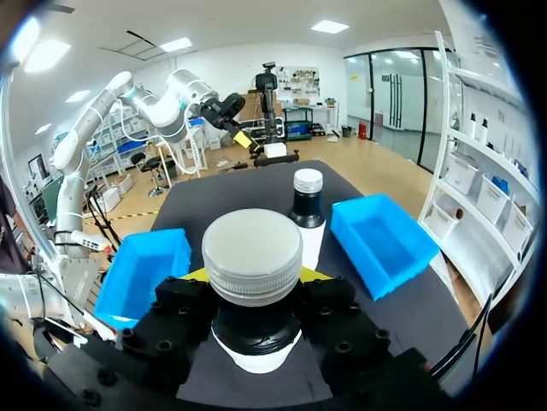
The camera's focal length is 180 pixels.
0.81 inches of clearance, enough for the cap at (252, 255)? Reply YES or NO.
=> NO
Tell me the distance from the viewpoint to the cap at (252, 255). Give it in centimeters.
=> 7.0
